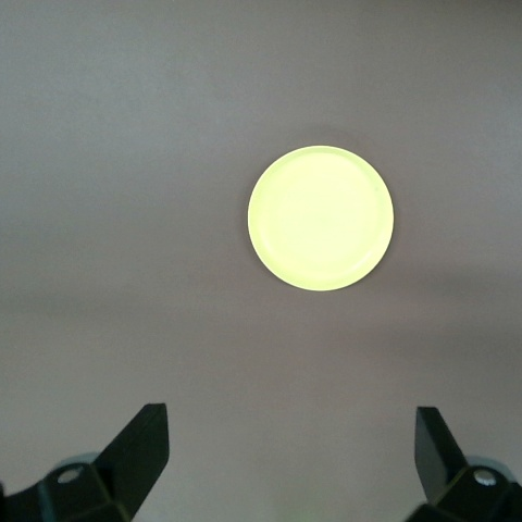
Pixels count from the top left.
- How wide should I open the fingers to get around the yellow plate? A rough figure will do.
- 19 centimeters
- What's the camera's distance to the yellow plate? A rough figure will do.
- 55 centimeters
